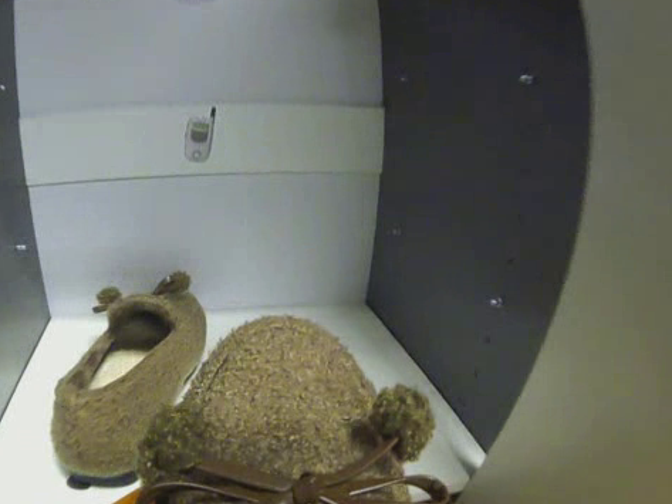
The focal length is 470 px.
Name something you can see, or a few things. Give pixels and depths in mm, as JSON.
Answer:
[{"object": "white rail", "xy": [201, 144], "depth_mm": 409}]

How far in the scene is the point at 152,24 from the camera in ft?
1.164

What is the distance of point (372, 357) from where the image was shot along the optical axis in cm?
42.0

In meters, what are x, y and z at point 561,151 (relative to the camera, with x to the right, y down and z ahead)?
(0.130, -0.064, 0.232)

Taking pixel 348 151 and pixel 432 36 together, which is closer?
pixel 432 36

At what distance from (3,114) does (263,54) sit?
24.2 centimetres

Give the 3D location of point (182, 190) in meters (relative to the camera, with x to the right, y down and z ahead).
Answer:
(-0.142, -0.068, 0.420)

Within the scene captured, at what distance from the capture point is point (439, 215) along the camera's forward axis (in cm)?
37.2

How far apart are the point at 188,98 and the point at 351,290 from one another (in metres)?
0.285

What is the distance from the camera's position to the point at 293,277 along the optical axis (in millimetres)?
490

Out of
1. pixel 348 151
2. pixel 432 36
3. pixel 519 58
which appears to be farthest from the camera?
pixel 348 151

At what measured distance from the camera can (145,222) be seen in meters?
0.421

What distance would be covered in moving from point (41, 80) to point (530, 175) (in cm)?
40.4

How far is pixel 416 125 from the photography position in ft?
1.273

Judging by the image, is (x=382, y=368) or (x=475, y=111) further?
(x=382, y=368)

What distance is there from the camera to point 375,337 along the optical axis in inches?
17.88

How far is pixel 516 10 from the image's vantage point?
0.235 meters

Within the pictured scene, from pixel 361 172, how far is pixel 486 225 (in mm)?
183
